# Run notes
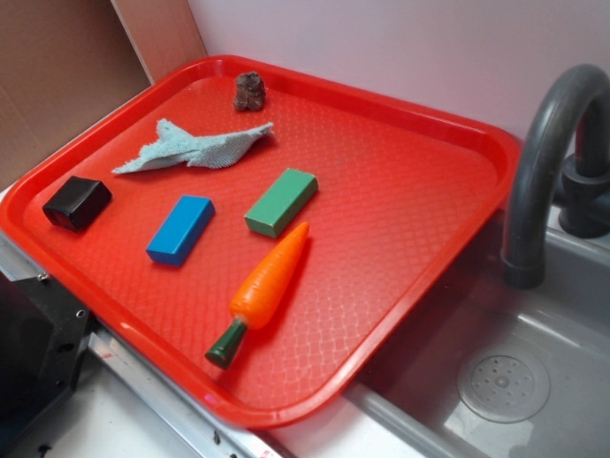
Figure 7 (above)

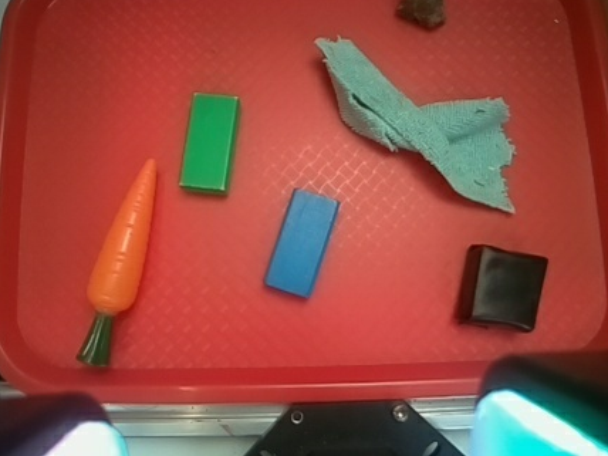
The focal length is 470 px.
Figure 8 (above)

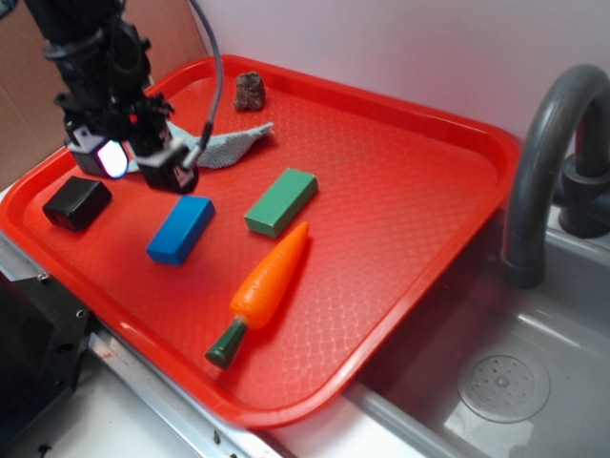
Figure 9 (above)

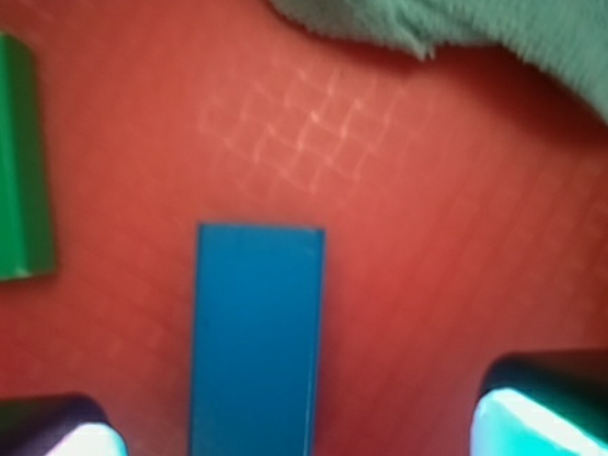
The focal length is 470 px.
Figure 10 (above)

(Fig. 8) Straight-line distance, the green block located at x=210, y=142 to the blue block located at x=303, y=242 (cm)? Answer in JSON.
{"value_cm": 8.5}
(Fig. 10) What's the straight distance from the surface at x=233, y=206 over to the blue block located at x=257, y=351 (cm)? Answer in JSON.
{"value_cm": 3.9}
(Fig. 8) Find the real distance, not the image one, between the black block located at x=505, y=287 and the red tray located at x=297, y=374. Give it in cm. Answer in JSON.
{"value_cm": 13.4}
